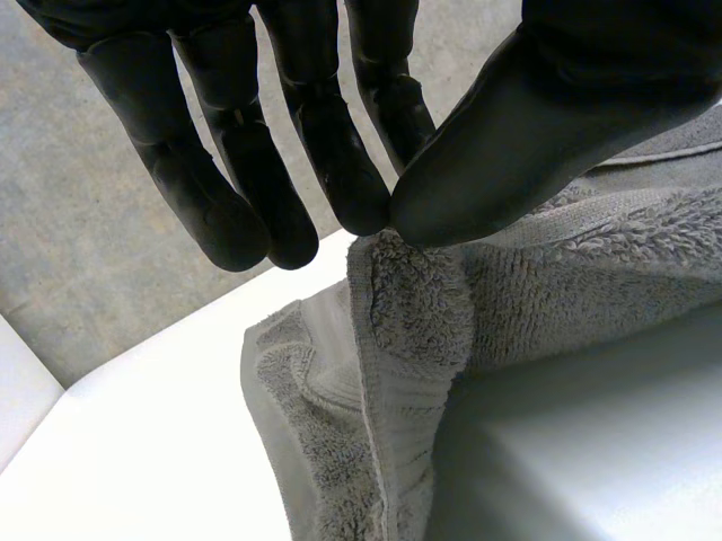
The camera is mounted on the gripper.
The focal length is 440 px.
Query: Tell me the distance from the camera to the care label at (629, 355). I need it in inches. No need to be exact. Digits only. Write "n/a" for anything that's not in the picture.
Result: n/a
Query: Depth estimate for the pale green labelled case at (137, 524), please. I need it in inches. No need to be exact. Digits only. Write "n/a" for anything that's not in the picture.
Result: n/a
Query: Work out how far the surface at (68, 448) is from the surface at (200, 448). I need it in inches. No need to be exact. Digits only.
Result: 9
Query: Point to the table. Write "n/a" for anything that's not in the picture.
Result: (146, 427)
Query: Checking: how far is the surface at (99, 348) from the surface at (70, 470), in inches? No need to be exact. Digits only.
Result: 13
